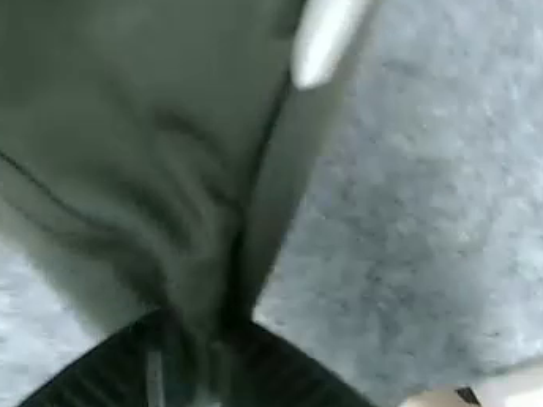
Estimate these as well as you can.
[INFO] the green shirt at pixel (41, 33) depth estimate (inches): 6.0
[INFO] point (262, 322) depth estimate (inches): 8.1
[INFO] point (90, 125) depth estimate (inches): 6.2
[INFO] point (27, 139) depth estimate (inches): 6.2
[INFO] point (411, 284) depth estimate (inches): 8.1
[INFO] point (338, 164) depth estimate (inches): 7.3
